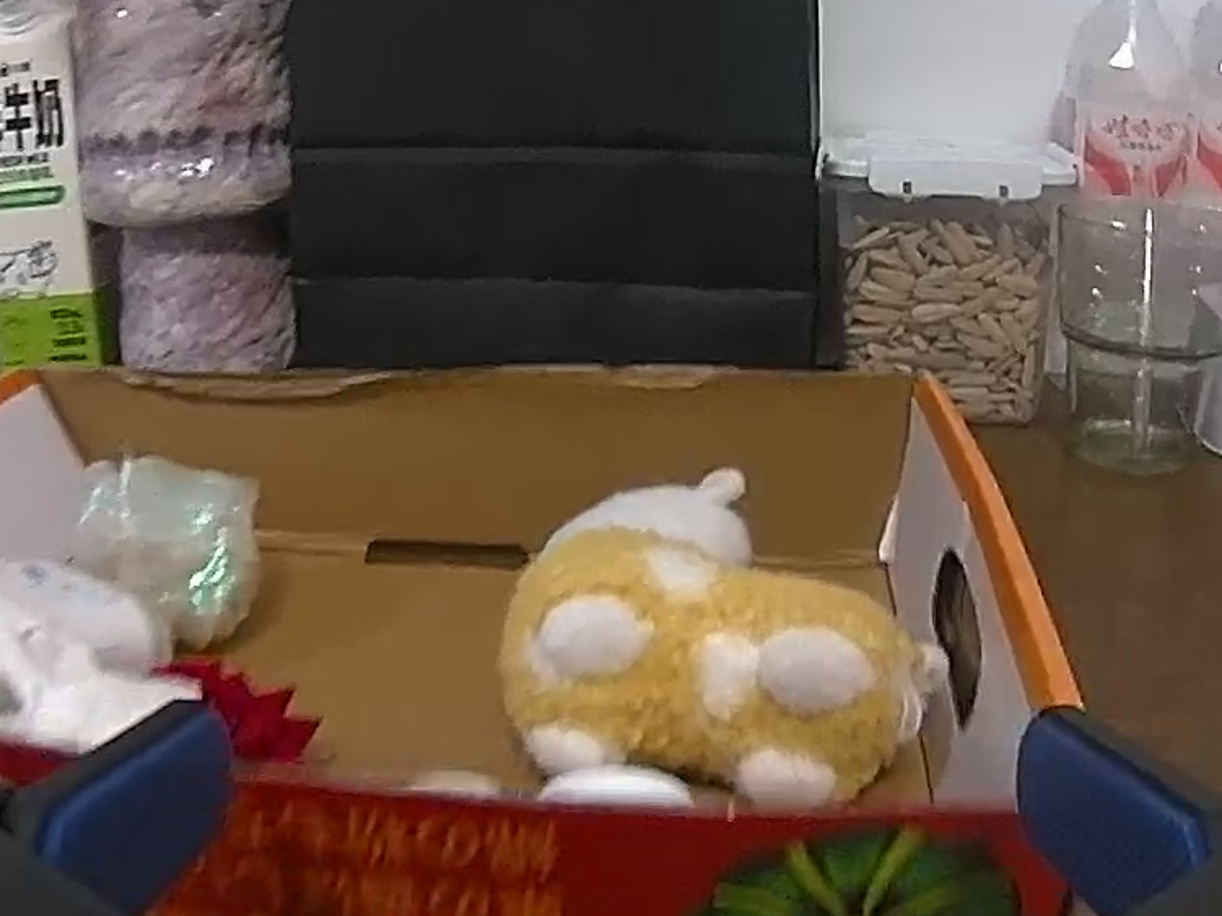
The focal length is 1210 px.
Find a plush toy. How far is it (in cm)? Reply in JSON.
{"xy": [707, 635], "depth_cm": 27.5}
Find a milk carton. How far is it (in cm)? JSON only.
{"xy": [23, 196], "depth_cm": 61.7}
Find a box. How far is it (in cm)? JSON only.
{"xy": [462, 895], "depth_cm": 19.1}
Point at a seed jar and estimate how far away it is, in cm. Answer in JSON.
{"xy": [942, 277], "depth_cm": 52.6}
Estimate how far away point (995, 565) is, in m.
0.265
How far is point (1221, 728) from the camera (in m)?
0.306
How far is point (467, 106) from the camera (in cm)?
54.2
